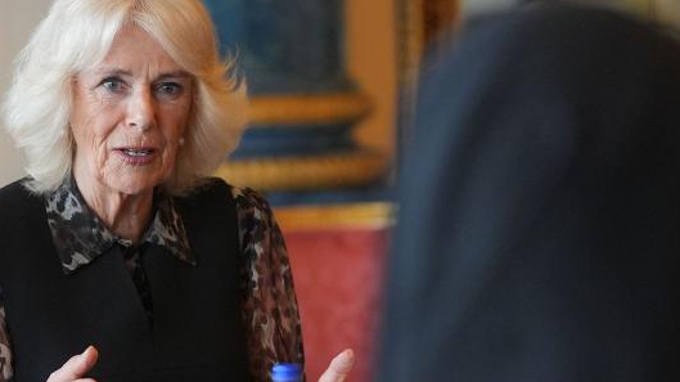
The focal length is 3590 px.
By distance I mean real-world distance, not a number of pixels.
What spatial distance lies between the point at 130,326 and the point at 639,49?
3289 millimetres

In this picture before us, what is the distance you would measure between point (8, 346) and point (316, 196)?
3.79 metres

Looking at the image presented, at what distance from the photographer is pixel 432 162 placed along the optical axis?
143 cm

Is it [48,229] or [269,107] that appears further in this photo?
[269,107]

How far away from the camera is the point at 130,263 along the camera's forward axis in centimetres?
490

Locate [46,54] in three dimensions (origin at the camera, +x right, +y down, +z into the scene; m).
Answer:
(-0.39, -0.18, 4.84)

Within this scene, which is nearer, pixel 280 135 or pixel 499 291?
pixel 499 291

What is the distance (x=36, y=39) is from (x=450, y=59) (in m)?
3.46

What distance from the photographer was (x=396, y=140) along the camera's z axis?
170cm

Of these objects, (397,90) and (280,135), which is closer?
(280,135)

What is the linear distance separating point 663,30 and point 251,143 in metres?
6.83

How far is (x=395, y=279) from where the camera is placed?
145 cm

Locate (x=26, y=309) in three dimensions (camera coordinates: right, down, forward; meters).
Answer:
(-0.40, 0.15, 4.63)

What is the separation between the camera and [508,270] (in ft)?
4.60

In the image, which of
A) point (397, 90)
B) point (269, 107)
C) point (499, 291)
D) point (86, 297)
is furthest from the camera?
point (397, 90)

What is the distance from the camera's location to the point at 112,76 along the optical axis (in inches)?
190

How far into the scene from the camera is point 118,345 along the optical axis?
4704mm

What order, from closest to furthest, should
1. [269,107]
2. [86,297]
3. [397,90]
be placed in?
[86,297], [269,107], [397,90]

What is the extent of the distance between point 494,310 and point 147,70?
347cm

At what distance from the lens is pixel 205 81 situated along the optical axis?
5.02 metres

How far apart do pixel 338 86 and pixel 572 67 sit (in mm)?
7087

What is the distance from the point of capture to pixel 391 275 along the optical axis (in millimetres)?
1457

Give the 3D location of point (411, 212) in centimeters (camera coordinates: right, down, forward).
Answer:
(3, 1, 144)
